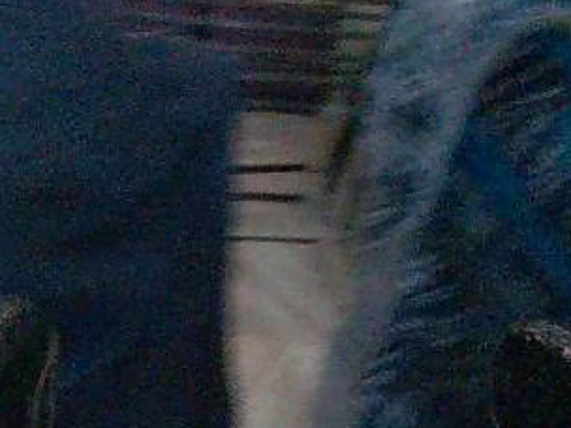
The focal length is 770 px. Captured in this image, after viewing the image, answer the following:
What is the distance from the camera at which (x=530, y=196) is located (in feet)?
0.929

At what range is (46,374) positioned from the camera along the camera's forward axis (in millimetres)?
91

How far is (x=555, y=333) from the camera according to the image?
0.093 metres

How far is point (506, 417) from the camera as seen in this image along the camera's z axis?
9.8cm
